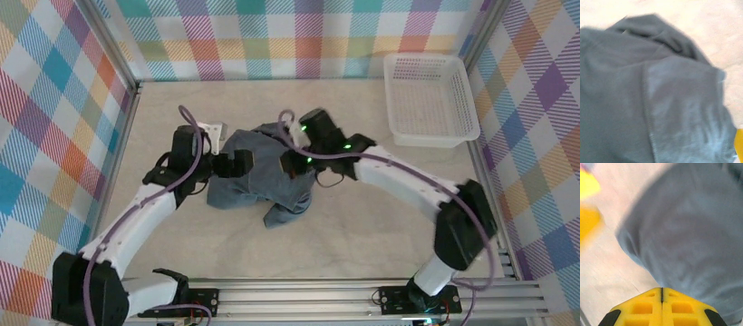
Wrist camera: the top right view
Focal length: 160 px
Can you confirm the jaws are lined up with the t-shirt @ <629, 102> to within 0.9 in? no
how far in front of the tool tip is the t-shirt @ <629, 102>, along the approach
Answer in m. 0.093
